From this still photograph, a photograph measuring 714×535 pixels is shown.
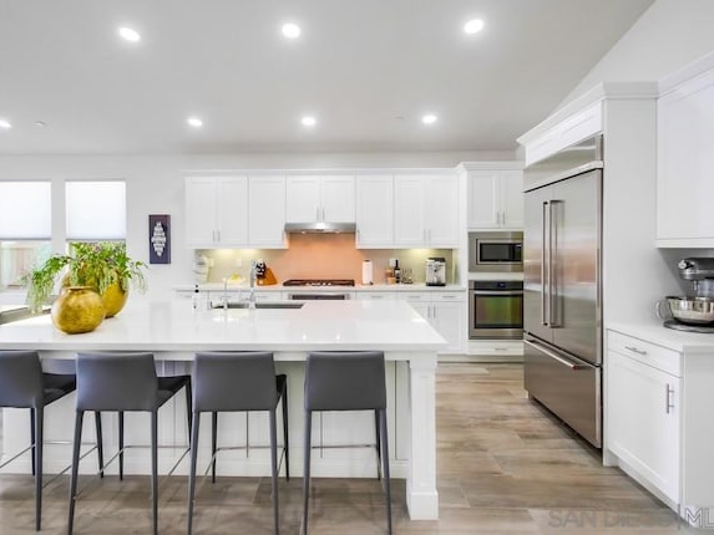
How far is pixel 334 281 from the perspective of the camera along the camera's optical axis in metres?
5.47

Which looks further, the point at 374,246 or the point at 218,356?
the point at 374,246

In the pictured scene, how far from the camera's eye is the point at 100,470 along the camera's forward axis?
2405mm

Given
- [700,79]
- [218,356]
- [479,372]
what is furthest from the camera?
[479,372]

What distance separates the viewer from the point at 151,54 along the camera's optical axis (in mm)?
3891

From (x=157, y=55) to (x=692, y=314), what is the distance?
469 centimetres

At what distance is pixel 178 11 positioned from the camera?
11.3 ft

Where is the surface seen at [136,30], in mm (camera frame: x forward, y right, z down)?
(3645, -1984, -2132)

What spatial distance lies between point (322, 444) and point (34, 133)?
5.54 m

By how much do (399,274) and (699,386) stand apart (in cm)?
374

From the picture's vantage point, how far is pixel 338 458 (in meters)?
2.49

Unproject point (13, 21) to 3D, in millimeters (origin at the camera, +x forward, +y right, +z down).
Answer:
(3554, -3051, -2181)

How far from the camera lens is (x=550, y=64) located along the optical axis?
4.22 meters

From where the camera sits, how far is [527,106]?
15.9 ft

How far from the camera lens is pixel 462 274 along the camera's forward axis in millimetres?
5207

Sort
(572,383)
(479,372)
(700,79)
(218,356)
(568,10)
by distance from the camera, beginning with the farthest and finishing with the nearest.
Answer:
(479,372) → (568,10) → (572,383) → (700,79) → (218,356)

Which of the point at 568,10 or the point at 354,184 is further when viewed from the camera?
the point at 354,184

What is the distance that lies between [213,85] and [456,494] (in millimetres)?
4309

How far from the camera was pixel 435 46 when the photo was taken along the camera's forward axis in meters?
3.89

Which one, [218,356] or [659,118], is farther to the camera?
[659,118]

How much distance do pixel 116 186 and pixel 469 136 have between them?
4.94 meters

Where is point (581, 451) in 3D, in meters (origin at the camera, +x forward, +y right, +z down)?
(2.92, 1.54, 1.27)

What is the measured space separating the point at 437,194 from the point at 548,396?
2.86 metres
